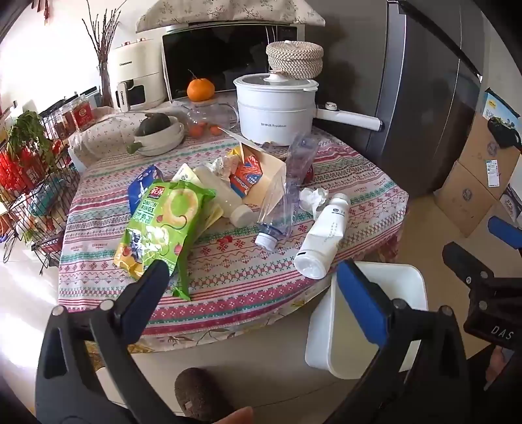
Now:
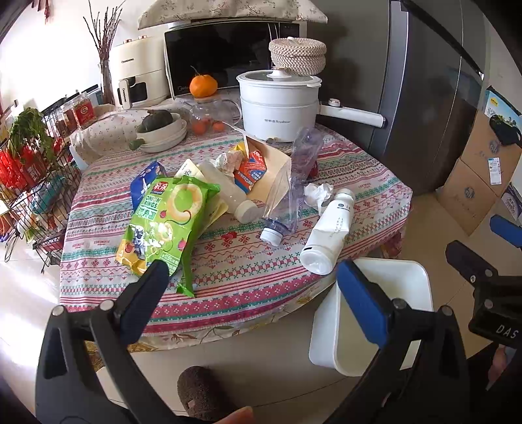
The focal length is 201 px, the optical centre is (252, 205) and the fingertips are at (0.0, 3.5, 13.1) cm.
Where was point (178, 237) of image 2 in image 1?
[174, 241]
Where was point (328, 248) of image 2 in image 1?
[322, 253]
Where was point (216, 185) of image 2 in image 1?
[212, 190]
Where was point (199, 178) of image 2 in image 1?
[195, 183]
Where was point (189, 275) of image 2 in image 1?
[185, 279]
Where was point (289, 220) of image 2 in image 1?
[284, 224]
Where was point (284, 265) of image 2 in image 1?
[278, 270]
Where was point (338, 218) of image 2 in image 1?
[332, 223]
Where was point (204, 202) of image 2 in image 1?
[200, 207]
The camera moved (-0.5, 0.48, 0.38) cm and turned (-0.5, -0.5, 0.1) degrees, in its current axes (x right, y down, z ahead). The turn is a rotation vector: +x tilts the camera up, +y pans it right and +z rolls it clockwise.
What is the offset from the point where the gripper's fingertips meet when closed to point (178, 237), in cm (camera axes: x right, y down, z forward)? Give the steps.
Same point in image 1: (174, 241)
Lens distortion: small
Without the rotation = (174, 241) rotated by (0.5, 0.5, -0.1) degrees = (176, 239)
Parallax in x = 176 - 178 = -2 px, too small to triangulate
Depth by eye ~ 26.4 cm
Right of the camera ~ -10.4 cm
Down from the camera ~ 4.4 cm
Offset = (right, down, depth) - fingertips = (-10.4, 4.4, 26.4) - (0.0, 3.5, 13.1) = (-10.4, 0.9, 13.3) cm
Would the fingertips close on that exact spot? no
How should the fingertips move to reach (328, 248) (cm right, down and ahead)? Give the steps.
Same point in image 1: (322, 253)
Lens distortion: small
Without the rotation = (322, 253) rotated by (0.5, 0.5, -0.1) degrees = (324, 251)
Parallax in x = 324 - 328 = -4 px, too small to triangulate
Depth by eye ~ 25.1 cm
Right of the camera ~ 10.2 cm
Down from the camera ~ 5.7 cm
Offset = (right, down, depth) - fingertips = (10.2, 5.7, 25.1) - (0.0, 3.5, 13.1) = (10.2, 2.2, 12.0) cm
Would the fingertips close on that exact spot? no
